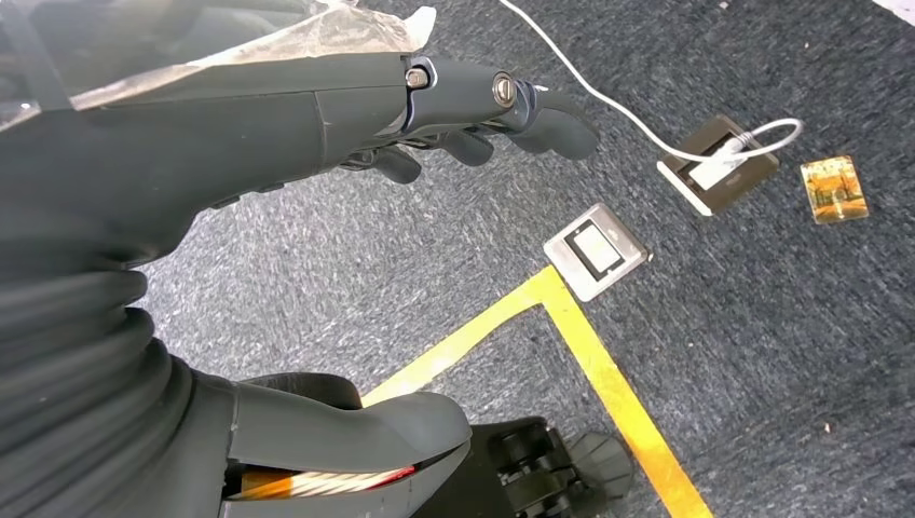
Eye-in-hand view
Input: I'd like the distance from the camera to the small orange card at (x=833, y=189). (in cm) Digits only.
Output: 61.2
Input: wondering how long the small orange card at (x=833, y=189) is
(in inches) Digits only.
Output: 3.6
